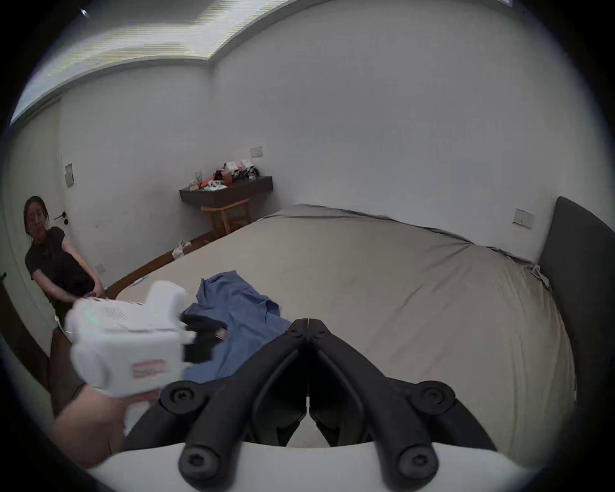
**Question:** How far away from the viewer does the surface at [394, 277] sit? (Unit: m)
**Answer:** Around 0.617m.

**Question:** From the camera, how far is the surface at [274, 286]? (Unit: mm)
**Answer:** Around 610mm.

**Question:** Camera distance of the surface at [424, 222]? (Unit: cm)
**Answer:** Around 102.7cm.

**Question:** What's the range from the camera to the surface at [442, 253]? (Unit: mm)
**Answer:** Around 724mm.

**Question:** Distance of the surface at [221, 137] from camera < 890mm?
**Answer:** No.

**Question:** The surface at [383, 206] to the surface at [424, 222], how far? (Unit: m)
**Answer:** Around 0.315m.

